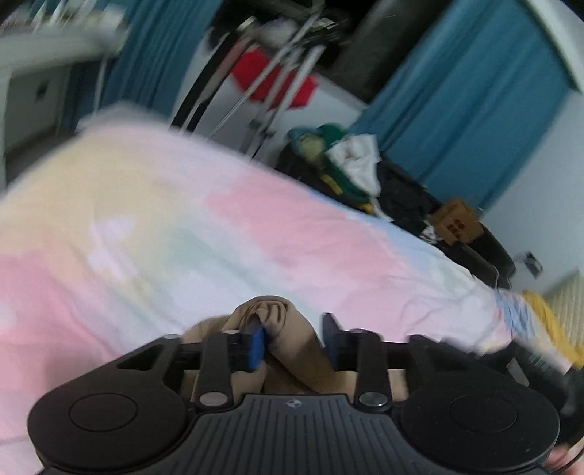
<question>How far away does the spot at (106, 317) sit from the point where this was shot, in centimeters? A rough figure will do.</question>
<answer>18 cm.</answer>
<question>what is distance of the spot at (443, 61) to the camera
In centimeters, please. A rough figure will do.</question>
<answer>114 cm.</answer>
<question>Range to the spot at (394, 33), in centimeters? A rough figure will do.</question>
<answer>119 cm.</answer>
